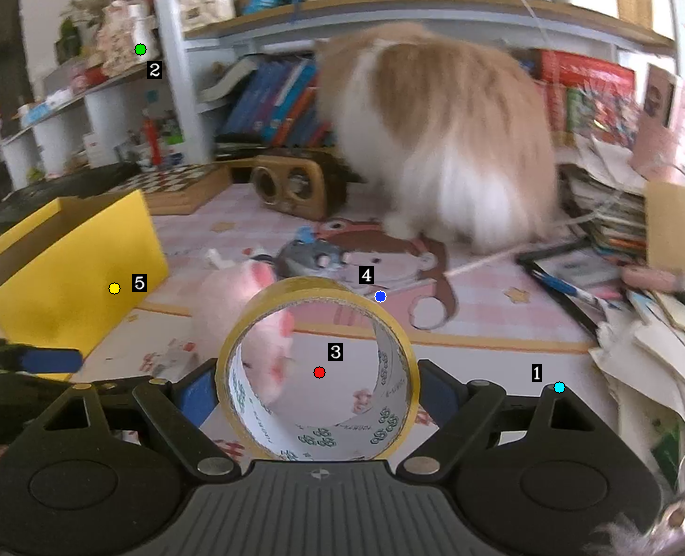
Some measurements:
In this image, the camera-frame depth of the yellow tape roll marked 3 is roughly 26.3 centimetres.
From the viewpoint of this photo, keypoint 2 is 51.6 centimetres away.
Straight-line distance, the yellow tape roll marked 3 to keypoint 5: 23.9 centimetres.
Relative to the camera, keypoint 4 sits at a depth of 33.3 centimetres.
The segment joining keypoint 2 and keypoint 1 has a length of 81.2 centimetres.
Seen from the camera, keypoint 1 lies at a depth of 8.0 centimetres.
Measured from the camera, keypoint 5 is 31.6 centimetres away.
